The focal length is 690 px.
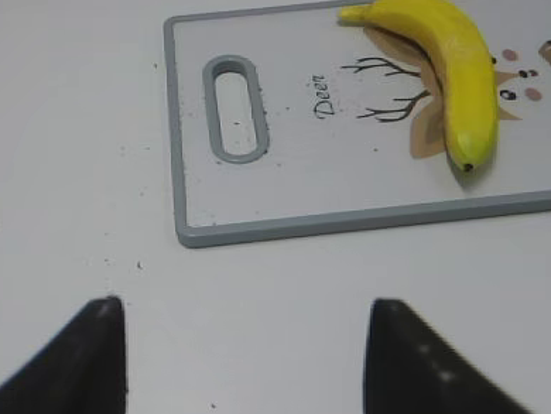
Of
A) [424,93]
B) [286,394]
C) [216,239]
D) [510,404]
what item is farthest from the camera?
[424,93]

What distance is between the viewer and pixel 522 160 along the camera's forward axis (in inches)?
17.67

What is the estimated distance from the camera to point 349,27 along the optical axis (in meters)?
0.531

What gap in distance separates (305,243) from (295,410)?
3.95 inches

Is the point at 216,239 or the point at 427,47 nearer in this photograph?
the point at 216,239

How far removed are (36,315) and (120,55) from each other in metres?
0.223

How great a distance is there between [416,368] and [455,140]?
349mm

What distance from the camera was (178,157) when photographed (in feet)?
1.490

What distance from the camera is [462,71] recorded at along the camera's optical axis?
45.5cm

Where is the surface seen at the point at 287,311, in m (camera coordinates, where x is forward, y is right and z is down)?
(0.389, 0.006, 0.058)

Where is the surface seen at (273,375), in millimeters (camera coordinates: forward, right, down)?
(367, -1, 87)

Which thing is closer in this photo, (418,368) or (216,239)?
(418,368)

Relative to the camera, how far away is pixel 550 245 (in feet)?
1.370

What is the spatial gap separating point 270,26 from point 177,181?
0.167m

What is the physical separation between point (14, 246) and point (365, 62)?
275mm

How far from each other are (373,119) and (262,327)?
0.560ft

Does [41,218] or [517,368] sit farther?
[41,218]

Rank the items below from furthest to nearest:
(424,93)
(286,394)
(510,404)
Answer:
(424,93), (286,394), (510,404)

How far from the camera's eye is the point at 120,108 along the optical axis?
486 mm

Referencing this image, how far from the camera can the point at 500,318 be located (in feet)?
1.275

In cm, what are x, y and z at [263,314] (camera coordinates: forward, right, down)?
(38.8, -0.7, 5.9)

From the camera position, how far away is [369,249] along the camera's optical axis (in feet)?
1.360

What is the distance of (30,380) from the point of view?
8.9 cm
